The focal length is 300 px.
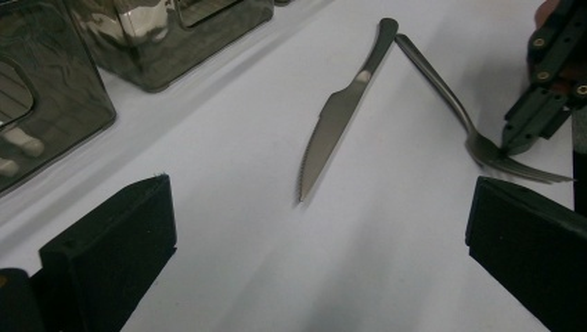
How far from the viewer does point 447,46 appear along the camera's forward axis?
279 mm

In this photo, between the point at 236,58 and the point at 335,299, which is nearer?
the point at 335,299

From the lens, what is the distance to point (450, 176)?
0.183m

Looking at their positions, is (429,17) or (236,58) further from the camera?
(429,17)

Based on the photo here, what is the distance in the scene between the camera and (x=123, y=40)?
0.584 ft

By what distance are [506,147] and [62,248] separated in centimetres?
22.0

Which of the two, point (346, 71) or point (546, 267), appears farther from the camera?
point (346, 71)

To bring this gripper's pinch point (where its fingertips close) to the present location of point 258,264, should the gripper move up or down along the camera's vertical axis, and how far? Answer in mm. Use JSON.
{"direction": "down", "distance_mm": 39}

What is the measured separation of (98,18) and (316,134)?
0.147 meters

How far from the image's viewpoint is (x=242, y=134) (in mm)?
189

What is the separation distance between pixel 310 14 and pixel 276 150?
179 millimetres

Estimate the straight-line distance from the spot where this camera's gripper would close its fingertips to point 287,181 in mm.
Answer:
59

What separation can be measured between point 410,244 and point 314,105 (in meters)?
0.111

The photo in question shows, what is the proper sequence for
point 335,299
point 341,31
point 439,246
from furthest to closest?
1. point 341,31
2. point 439,246
3. point 335,299

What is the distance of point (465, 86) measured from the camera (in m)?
0.243

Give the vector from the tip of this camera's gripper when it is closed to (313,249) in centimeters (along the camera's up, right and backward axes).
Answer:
(-3.3, 0.0, -3.4)

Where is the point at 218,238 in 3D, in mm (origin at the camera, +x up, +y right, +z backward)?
(-35, -37, -147)

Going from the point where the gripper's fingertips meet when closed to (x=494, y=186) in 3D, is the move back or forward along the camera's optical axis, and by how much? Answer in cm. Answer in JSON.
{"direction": "back", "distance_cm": 3.7}

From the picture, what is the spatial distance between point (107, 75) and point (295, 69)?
137 mm

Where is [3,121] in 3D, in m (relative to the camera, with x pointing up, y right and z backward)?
(0.020, -0.130, -0.134)

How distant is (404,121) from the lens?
0.692ft

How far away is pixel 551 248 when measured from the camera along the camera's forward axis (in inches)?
2.44

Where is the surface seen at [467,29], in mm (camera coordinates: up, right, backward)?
(139, 176, -303)

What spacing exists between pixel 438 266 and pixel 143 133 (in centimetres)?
18.1

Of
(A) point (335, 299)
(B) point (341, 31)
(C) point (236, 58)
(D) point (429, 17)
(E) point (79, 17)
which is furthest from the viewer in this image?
(D) point (429, 17)

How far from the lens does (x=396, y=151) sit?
193mm

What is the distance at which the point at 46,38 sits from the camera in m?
0.135
